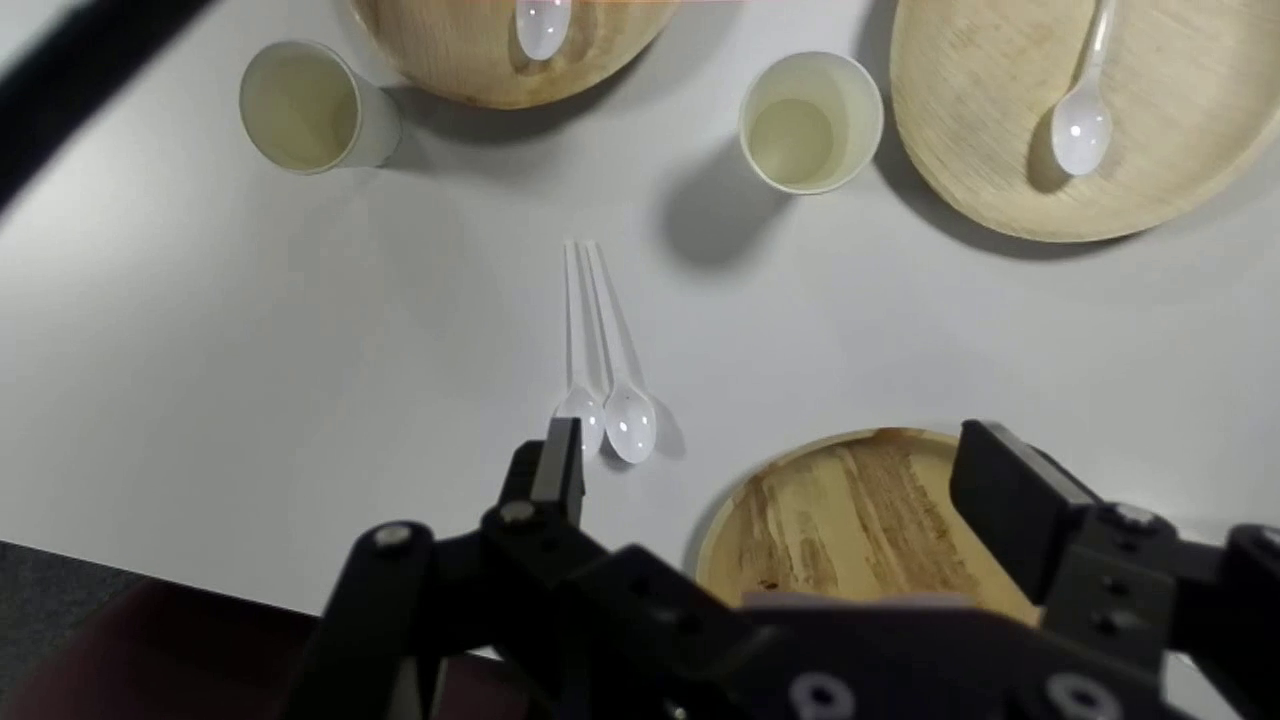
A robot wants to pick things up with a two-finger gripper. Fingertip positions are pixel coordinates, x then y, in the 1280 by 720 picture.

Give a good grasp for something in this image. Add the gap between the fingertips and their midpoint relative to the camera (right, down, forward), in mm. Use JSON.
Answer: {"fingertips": [[313, 185], [338, 41]], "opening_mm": 90, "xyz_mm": [-193, -155, 436]}

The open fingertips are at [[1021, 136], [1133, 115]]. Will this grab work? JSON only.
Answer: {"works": true}

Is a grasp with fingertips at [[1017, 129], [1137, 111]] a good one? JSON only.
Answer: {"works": true}

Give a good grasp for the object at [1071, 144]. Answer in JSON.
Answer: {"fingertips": [[1027, 133], [1128, 124]]}

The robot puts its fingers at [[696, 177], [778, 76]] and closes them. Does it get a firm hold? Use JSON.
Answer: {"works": false, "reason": "finger_hits_object"}

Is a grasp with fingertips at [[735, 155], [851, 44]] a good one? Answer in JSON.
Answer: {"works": true}

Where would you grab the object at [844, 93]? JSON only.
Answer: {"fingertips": [[761, 62], [862, 178]]}

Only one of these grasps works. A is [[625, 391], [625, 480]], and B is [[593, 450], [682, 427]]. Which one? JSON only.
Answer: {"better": "B", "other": "slips"}

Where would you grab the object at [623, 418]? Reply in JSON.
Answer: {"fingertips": [[576, 429], [677, 441]]}

